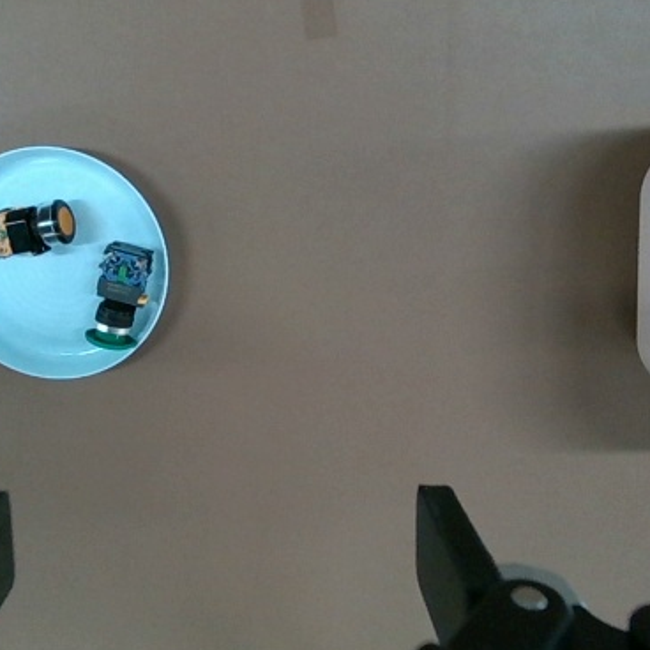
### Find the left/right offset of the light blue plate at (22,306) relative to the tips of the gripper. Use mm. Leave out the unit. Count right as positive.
-184

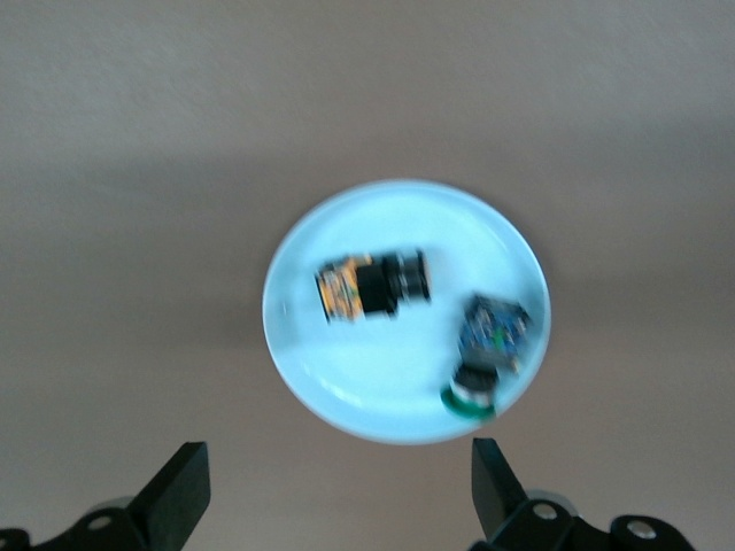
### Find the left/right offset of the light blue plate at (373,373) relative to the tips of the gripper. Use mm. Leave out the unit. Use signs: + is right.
12

